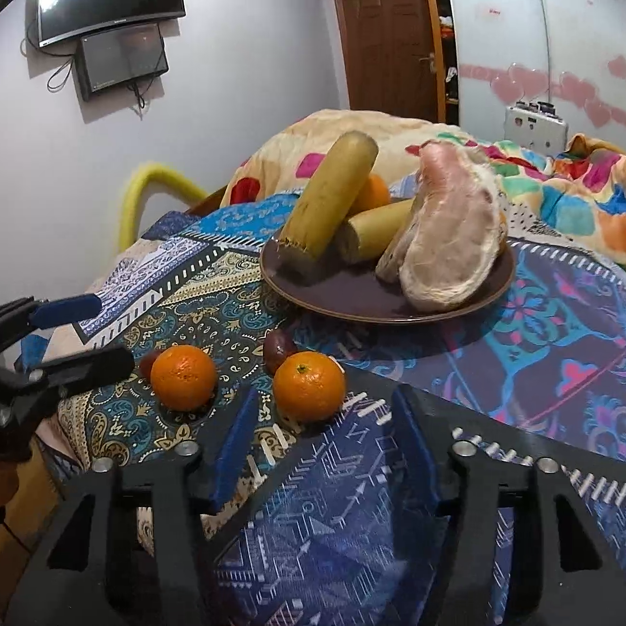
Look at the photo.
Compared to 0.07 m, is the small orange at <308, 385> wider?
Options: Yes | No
No
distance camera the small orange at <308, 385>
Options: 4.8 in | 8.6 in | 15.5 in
4.8 in
